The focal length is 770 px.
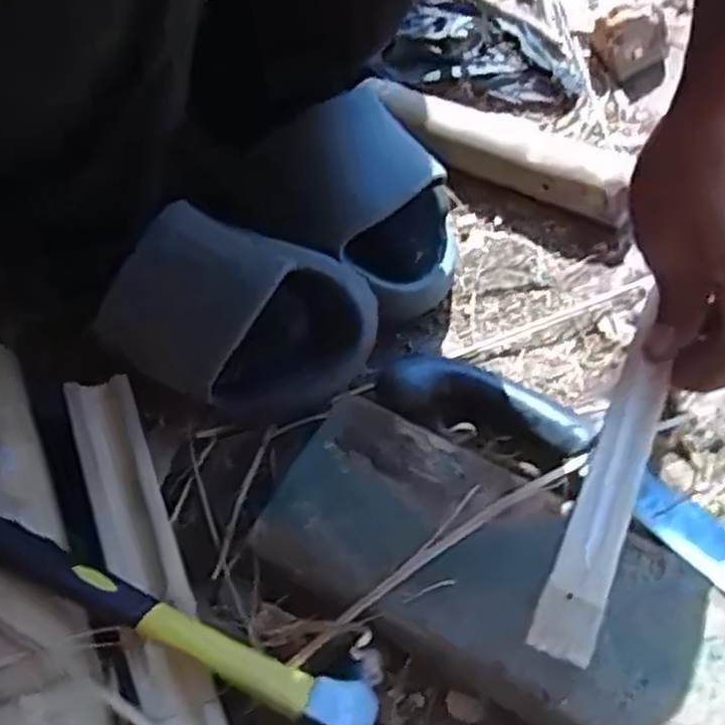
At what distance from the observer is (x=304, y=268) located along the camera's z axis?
48.3 cm

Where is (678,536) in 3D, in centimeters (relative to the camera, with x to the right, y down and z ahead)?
(18.0, 10.1, 43.4)

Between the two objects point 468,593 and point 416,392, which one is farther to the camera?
point 416,392

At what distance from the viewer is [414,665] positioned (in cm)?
43.5

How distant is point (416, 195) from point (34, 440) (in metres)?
0.293

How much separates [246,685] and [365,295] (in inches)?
9.33

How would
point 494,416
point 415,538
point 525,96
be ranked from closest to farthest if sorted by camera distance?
point 415,538 < point 494,416 < point 525,96

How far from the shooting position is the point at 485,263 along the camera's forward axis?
579mm

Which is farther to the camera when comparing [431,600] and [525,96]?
[525,96]

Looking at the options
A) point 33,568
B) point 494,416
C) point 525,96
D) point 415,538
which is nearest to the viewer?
point 33,568

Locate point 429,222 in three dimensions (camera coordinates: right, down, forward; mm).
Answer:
(45, -92, 536)

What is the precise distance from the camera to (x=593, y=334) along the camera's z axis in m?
0.540

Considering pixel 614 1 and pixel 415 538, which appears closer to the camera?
pixel 415 538

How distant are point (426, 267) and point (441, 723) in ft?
0.950

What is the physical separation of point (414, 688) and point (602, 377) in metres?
0.240

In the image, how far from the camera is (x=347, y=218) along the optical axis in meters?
0.531

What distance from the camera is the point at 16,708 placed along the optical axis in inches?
13.44

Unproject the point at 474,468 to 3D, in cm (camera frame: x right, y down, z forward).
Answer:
(6.4, 6.2, 43.9)

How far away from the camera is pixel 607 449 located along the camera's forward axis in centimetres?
36.8

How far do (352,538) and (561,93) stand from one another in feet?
1.369

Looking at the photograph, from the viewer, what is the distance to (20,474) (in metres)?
0.427

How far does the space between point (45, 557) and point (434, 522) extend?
204 millimetres

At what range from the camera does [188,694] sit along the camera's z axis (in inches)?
15.30
